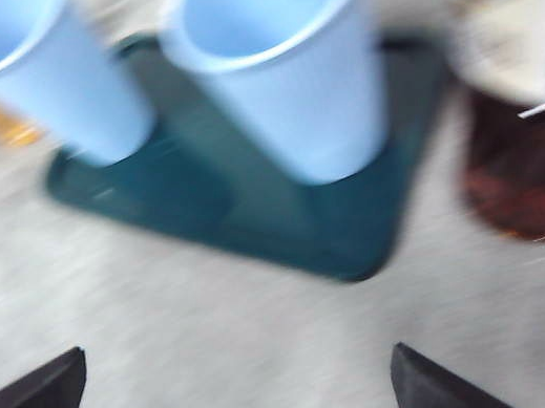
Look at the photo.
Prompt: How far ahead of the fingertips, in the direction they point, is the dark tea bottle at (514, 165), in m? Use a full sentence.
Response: In the pointing direction, the distance still to close between the jaws and the dark tea bottle at (514, 165) is 0.07m.

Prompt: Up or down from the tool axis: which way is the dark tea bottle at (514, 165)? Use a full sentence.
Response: For pointing at the dark tea bottle at (514, 165), the required vertical shift in the gripper frame is up.

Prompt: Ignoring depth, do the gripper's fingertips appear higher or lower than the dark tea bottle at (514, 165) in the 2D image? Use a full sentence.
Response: The gripper's fingertips are lower in the 2D image.

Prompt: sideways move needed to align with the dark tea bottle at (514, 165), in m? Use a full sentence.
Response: With respect to the gripper tips, the lateral displacement of the dark tea bottle at (514, 165) is 0.10m to the right.

